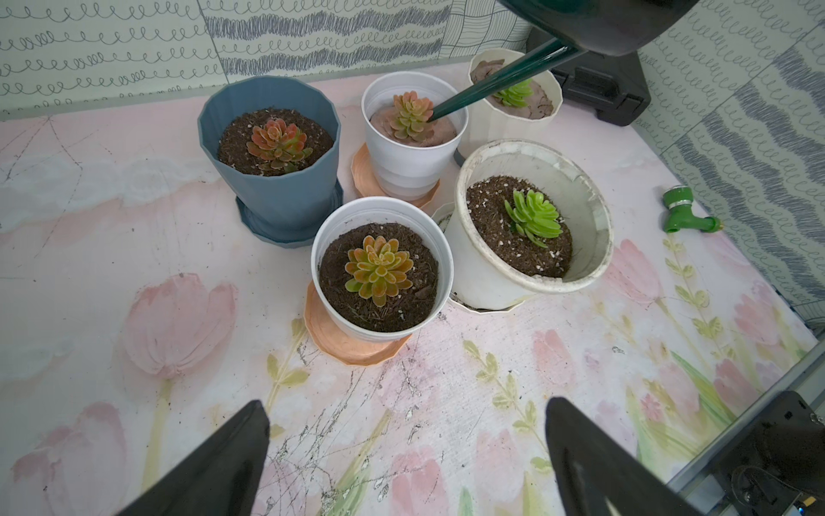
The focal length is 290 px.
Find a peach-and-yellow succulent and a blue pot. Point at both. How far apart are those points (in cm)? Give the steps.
Peach-and-yellow succulent: pixel (379, 265), depth: about 26.1 cm
Blue pot: pixel (290, 203), depth: about 30.9 cm
Offset in the image plane: about 11.6 cm
Depth offset = 30.9 - 26.1 = 4.8 cm
Total distance = sqrt(offset in the image plane^2 + depth offset^2) = sqrt(11.6^2 + 4.8^2) = 12.6 cm
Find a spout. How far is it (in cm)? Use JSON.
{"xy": [677, 198], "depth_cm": 51.0}
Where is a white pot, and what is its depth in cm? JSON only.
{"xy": [488, 285], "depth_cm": 30.5}
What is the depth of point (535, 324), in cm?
39.4
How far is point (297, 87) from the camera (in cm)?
33.1
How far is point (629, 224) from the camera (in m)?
0.501
